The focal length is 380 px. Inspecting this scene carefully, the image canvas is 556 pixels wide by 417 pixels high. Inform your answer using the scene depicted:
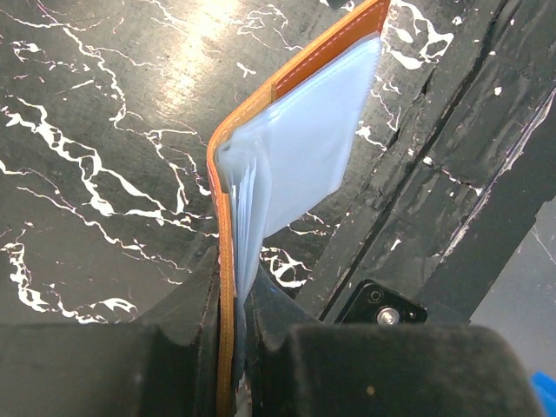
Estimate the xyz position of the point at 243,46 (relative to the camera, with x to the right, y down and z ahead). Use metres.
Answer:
(-0.027, -0.125, 0.290)

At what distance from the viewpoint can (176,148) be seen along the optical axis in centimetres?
29.7

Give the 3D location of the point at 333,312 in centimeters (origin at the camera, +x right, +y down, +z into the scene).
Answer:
(5.0, 9.5, 35.2)

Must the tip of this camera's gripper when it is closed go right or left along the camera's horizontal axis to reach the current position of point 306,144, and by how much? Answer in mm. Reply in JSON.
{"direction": "right", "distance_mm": 29}

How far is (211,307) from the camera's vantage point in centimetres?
8.6

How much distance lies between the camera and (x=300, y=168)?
16.2 centimetres

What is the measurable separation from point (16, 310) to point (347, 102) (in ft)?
1.073

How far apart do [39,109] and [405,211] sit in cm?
31.5

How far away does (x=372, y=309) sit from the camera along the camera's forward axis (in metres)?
0.350

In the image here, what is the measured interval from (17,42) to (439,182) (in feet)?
1.178

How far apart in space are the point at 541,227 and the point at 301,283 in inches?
8.62

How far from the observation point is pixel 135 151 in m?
0.293

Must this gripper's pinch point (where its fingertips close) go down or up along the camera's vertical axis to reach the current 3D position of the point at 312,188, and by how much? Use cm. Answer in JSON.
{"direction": "up", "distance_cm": 2.9}

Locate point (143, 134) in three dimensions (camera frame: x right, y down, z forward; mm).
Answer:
(-108, -60, 291)

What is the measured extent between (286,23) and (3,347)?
0.305 meters

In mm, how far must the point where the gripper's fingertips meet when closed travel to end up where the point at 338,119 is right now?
69

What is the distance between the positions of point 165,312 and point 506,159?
0.345m

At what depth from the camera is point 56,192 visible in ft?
0.951

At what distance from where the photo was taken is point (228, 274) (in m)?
0.100

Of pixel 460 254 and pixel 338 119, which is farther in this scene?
pixel 460 254

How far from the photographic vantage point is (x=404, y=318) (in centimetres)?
35.2

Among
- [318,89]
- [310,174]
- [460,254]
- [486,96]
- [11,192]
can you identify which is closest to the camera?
[318,89]

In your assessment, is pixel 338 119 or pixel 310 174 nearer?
pixel 338 119

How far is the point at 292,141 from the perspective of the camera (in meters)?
0.137

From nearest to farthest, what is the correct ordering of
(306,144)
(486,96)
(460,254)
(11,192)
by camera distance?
(306,144), (11,192), (486,96), (460,254)

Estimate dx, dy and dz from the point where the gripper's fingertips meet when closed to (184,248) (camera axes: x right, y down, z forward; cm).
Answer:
(-6.1, 1.5, 16.7)
